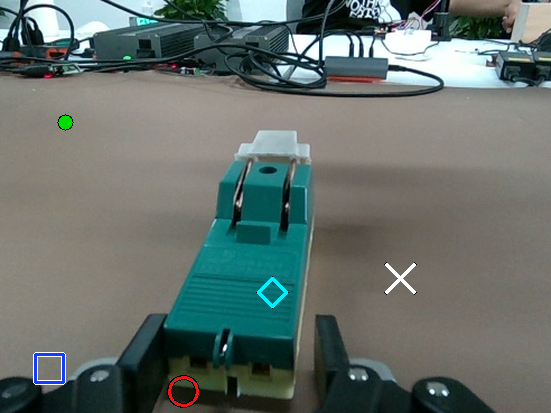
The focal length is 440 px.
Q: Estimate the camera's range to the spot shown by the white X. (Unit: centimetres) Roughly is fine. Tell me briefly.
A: Somewhere near 21 centimetres.
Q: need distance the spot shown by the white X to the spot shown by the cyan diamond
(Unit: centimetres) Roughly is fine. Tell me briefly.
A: Estimated: 8 centimetres.
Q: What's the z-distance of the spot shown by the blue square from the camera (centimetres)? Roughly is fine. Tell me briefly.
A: I'd say 17 centimetres.
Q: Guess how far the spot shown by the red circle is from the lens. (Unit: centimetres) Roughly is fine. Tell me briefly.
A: About 15 centimetres.
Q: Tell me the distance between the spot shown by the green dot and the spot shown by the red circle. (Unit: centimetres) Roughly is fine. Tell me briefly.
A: About 37 centimetres apart.
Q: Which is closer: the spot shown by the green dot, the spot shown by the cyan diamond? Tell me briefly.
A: The spot shown by the cyan diamond.
